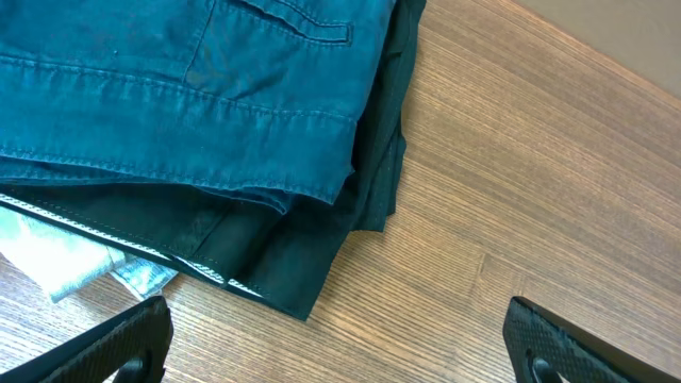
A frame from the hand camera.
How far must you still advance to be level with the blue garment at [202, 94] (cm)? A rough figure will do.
8 cm forward.

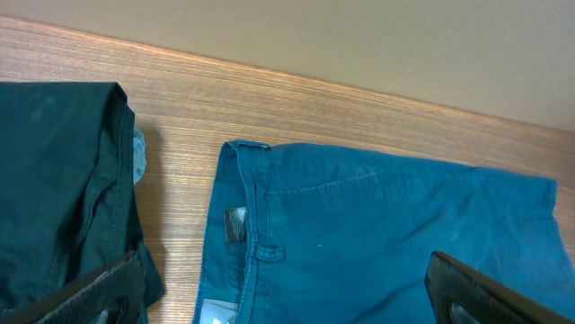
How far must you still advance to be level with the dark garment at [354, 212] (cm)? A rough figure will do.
21 cm forward.

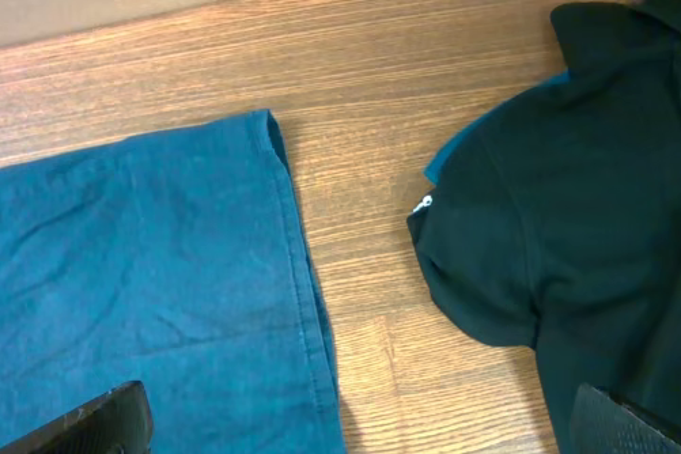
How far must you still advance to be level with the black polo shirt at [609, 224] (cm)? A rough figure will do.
21 cm forward.

